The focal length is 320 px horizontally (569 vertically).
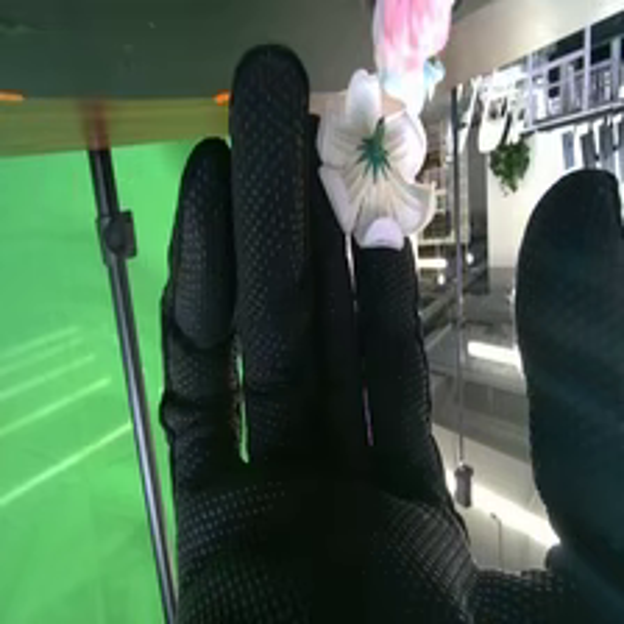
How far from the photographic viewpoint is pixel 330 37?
23.4 cm

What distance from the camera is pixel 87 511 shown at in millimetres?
1073

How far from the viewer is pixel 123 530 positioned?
1150 millimetres

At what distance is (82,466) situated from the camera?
3.445 ft

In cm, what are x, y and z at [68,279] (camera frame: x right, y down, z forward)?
(-77.4, -5.3, 97.7)

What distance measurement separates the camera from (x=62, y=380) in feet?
3.255

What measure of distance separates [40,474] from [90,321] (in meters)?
0.301

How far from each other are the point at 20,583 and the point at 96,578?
0.649 feet

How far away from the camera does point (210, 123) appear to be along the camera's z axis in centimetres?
35.0

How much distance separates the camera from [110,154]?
0.350m

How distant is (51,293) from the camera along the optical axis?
0.954 metres

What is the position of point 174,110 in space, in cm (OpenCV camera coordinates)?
(-12.8, -10.2, 28.4)

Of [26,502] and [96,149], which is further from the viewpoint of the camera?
[26,502]

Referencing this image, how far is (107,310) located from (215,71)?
3.394 ft

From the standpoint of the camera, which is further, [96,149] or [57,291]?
[57,291]

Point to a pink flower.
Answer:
(413, 32)

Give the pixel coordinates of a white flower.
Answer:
(360, 154)

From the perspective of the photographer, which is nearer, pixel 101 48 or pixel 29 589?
pixel 101 48

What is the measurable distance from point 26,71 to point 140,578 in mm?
1312
